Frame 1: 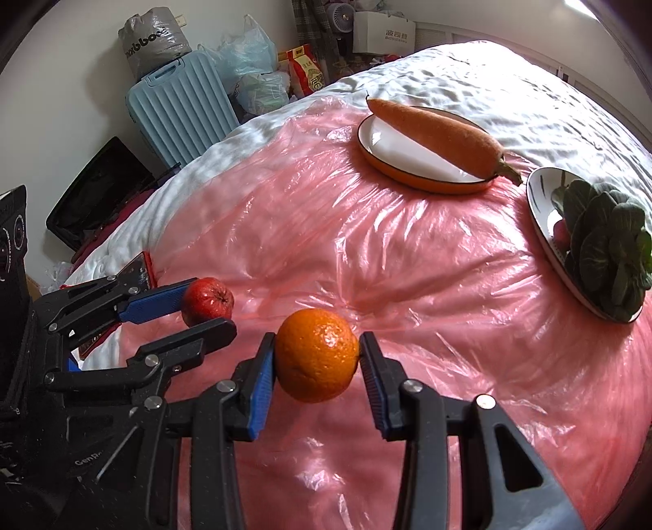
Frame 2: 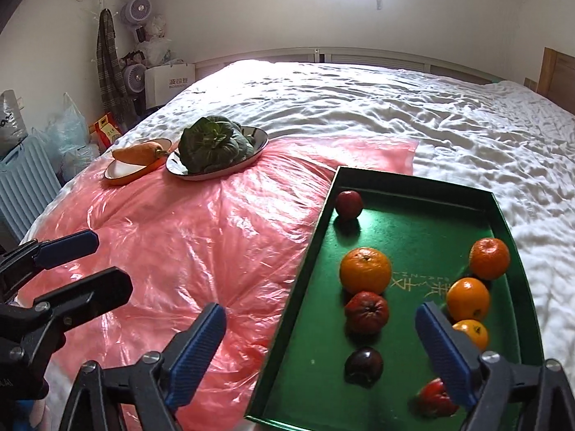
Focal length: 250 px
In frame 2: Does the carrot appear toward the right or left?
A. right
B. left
B.
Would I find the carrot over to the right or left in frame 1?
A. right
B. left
A.
